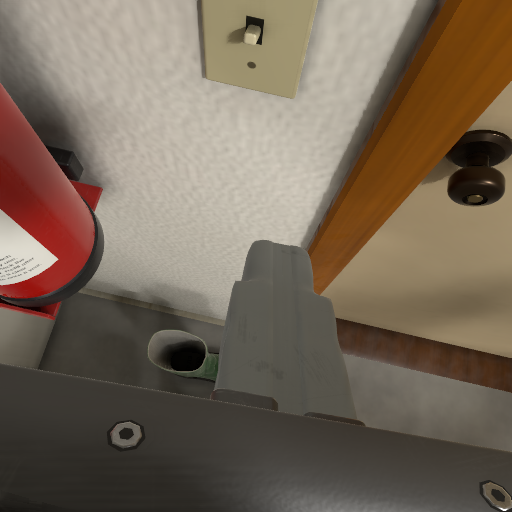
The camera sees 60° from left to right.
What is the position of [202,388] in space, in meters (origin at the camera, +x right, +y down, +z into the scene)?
(-0.153, 0.378, 1.256)

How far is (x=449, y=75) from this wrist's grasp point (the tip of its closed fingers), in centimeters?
19.5

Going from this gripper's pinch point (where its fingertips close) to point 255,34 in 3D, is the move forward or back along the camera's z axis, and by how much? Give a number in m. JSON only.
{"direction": "forward", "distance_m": 0.113}

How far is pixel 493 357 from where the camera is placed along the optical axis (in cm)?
133.8

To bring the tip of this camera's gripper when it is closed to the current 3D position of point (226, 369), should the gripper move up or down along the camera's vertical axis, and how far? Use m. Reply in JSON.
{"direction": "down", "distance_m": 0.019}

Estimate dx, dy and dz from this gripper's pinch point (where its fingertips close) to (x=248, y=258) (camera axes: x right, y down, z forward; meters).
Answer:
(-0.009, -0.003, -0.015)

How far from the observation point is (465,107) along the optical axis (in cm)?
29.3

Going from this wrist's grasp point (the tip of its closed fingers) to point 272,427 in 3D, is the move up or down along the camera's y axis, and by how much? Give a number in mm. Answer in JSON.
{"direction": "down", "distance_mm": 20}

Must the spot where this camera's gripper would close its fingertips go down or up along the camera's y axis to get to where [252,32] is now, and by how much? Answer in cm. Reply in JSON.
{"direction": "up", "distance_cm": 13.9}

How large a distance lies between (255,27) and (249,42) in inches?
0.50

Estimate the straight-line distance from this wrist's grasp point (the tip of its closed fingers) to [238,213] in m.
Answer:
0.418

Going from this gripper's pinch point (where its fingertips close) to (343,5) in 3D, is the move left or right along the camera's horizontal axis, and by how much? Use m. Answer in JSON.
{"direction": "right", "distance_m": 0.044}

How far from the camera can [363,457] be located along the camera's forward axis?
0.061 meters

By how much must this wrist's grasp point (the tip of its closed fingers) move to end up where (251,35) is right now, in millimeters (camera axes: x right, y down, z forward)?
(-9, -137, 113)

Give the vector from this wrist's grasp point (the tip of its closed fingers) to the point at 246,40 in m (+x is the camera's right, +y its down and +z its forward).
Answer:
(-0.012, -0.135, 0.115)

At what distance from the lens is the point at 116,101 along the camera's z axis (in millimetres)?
394

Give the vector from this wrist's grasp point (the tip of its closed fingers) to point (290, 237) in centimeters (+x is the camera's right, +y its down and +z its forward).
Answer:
(4.1, -3.0, 45.0)

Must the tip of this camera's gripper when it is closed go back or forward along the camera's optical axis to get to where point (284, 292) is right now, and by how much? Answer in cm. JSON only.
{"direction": "back", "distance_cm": 3.2}
